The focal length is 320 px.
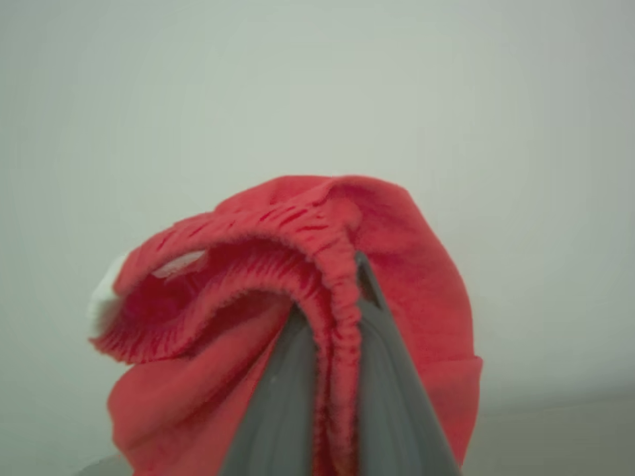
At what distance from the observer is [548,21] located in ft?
1.384

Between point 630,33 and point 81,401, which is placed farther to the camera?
point 81,401

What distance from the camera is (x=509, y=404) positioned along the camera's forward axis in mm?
569

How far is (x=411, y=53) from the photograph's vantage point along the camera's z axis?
0.430 m

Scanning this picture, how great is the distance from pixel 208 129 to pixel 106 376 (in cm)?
43.6

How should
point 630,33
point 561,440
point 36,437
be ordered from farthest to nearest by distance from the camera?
point 36,437
point 630,33
point 561,440

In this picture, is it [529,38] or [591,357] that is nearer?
[529,38]

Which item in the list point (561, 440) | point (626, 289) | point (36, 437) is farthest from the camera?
point (36, 437)

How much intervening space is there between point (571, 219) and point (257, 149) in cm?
49.4

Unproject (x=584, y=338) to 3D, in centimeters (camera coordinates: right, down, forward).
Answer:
(48.5, 18.3, 53.8)

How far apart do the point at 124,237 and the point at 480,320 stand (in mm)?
576

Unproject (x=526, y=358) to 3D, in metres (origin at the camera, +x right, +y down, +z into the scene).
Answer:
(0.379, 0.218, 0.546)

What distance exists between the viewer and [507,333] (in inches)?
20.94

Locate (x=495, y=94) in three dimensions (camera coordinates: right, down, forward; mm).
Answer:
(250, -201, 440)

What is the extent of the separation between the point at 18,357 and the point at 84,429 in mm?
168

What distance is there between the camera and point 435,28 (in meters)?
0.424

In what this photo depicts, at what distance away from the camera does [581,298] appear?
1.700 feet

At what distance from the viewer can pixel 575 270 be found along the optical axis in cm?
50.5

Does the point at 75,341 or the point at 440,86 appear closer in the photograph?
the point at 440,86

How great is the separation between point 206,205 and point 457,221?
371 mm

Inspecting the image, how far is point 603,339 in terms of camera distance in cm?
53.9

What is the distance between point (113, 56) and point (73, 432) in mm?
624

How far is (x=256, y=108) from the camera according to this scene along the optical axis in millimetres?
443
